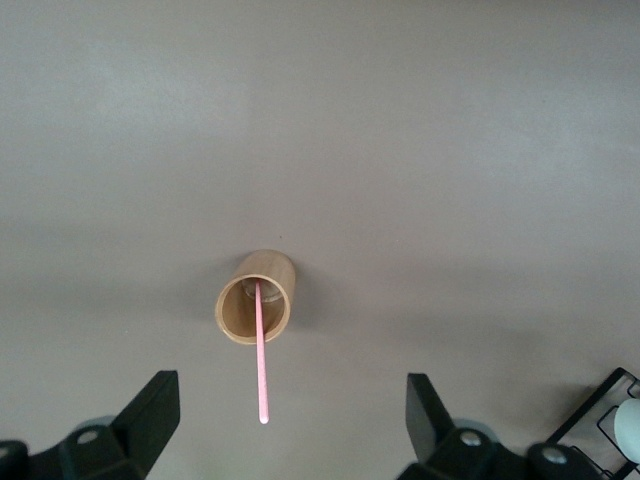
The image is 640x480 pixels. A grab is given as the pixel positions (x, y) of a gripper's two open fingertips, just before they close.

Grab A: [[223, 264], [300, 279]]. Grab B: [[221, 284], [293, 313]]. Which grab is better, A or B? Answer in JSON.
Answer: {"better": "B", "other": "slips"}

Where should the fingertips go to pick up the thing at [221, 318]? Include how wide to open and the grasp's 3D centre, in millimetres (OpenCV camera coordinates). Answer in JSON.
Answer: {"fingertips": [[212, 310], [291, 326]], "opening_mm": 90, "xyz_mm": [-79, 86, 434]}

